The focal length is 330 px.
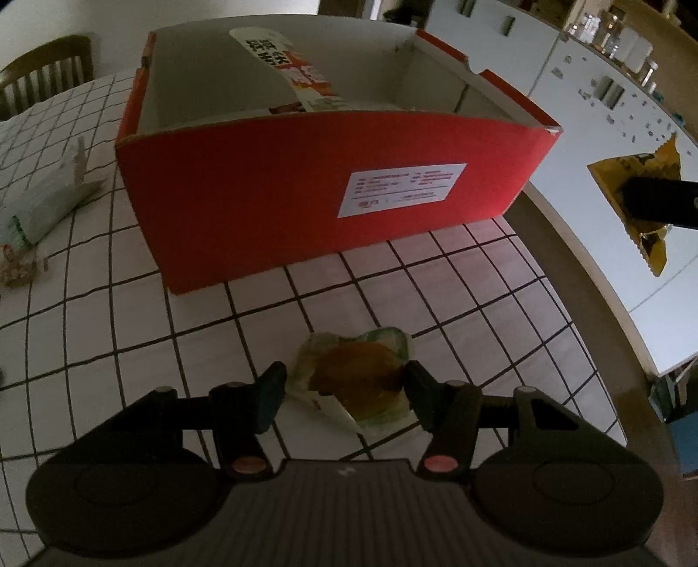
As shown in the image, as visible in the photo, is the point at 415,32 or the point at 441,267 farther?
the point at 415,32

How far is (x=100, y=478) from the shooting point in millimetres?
44

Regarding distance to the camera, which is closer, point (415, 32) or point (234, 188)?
point (234, 188)

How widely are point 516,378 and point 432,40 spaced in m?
0.33

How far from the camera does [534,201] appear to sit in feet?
5.30

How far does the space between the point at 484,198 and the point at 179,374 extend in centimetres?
23.9

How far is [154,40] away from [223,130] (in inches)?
7.87

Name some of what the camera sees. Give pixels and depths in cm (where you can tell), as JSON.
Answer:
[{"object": "tabletop", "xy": [458, 279], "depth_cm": 22.3}, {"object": "red box", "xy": [270, 192], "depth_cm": 14.0}, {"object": "small wrapped pastry", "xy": [356, 380], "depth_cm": 13.3}, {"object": "pale green packet", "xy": [39, 205]}]

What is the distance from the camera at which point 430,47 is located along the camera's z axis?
0.866 feet

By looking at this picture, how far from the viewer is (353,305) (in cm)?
19.6

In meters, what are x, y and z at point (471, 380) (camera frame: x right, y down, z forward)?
(0.077, 0.055, 0.184)

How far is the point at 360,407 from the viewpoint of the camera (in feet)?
0.43

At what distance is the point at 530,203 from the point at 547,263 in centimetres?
44.0

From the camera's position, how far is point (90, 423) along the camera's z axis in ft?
0.41

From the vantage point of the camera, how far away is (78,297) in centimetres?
16.0

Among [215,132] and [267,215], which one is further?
[267,215]

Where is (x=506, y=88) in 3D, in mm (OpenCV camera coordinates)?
(137, -172, 213)

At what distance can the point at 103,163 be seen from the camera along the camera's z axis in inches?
8.79
